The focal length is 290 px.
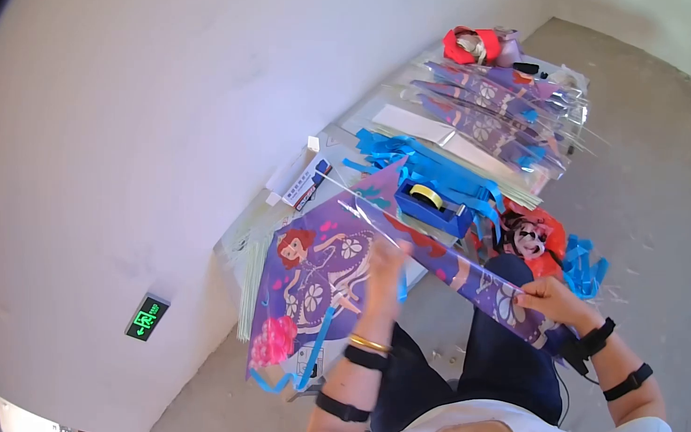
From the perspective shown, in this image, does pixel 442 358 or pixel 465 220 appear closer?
pixel 465 220

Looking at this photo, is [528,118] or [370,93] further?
[370,93]

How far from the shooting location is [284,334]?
2.759 ft

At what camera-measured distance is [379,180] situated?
93.8 centimetres

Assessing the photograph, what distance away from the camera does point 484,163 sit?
0.78m

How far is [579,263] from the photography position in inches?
34.46

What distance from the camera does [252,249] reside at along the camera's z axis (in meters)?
1.10

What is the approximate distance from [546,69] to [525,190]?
2.219ft

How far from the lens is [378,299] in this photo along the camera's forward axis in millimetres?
428

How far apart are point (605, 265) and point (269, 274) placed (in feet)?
4.45

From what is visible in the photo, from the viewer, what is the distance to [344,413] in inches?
13.65

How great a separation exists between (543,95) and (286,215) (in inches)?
40.94

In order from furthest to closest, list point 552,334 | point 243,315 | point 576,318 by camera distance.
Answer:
point 243,315 > point 552,334 > point 576,318

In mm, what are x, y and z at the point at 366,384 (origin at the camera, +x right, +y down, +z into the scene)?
(23, 247, 372)

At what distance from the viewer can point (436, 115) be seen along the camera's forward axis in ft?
3.14

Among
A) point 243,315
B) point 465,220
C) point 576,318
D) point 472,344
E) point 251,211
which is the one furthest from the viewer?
point 251,211

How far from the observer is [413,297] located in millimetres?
1089

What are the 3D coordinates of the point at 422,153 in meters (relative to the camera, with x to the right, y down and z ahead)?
(0.248, -0.208, 0.909)

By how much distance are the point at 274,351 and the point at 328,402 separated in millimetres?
522

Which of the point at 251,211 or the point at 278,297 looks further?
the point at 251,211

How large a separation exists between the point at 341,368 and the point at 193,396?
198.9 cm

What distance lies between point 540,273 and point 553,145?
48.0 cm

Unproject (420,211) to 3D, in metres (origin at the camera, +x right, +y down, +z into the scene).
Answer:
(0.201, -0.012, 0.758)
